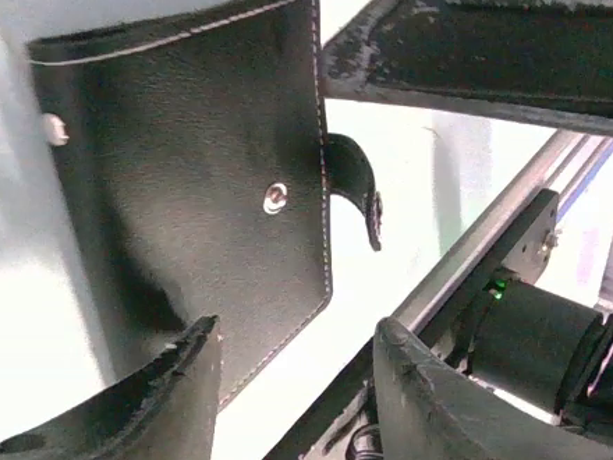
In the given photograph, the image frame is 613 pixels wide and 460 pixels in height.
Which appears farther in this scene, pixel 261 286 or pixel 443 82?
pixel 261 286

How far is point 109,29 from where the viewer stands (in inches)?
4.95

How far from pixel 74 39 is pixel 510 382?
283 mm

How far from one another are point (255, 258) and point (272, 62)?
0.06 meters

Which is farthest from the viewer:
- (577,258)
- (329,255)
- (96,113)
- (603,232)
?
(603,232)

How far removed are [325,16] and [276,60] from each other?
1.56 inches

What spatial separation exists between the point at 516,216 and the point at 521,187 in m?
0.02

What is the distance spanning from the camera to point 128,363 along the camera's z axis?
15.2 cm

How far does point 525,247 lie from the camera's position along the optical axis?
0.38 m

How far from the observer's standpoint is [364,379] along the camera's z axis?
0.28m

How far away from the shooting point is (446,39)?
13.6 centimetres

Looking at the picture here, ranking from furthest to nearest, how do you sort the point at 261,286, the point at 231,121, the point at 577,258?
the point at 577,258 → the point at 261,286 → the point at 231,121

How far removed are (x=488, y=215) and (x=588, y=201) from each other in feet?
0.66

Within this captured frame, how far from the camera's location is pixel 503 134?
31.7 centimetres

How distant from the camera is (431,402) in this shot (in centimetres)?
9.1

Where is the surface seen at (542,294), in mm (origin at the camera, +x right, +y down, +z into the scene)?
(132, 36, 335)

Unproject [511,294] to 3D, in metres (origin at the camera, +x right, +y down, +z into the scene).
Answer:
(0.115, 0.037, 0.336)

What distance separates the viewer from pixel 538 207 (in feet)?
1.24

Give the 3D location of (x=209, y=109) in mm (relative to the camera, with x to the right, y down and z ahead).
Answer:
(-23, -28, 141)

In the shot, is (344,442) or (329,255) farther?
(344,442)

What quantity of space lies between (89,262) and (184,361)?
0.04m

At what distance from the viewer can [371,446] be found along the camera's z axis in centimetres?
29.0
